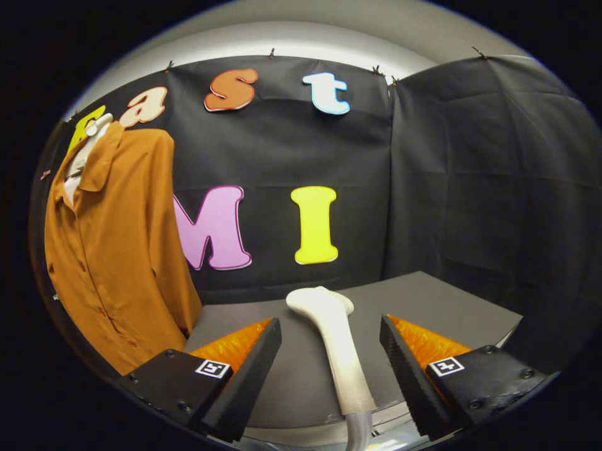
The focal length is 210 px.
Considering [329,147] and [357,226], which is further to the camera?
[357,226]

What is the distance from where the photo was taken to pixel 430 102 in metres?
0.633

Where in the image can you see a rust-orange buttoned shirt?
(114, 250)

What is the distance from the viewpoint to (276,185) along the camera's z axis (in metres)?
0.723

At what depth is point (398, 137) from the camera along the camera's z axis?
80.2cm

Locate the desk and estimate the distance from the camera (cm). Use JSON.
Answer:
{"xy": [440, 300], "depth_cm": 27.9}

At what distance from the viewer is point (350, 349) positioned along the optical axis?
18.1cm

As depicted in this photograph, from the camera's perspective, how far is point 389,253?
87.7cm

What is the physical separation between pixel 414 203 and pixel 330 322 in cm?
75.1

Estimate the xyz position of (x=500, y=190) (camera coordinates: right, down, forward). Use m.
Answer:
(0.662, -0.154, 0.438)

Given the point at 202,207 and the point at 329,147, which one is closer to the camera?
the point at 202,207

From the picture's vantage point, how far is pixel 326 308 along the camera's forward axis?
254 mm

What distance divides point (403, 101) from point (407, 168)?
437 mm

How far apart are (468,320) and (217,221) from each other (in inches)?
29.42

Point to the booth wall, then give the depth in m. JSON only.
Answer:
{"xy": [490, 188], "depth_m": 0.475}

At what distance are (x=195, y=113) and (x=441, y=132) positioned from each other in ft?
3.201

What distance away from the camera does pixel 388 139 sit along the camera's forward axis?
0.817 metres

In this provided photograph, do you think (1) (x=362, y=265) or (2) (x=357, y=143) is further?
(1) (x=362, y=265)

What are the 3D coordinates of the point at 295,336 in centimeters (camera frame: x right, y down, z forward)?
(-1.5, 18.8, 26.5)

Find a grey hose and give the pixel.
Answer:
[359, 432]

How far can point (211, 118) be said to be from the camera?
60.8 centimetres
